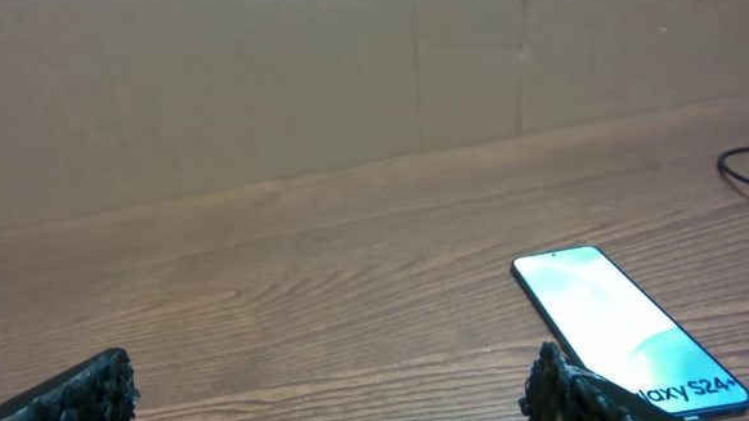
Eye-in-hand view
side offset the phone	190 mm right
the phone range from camera	280 mm
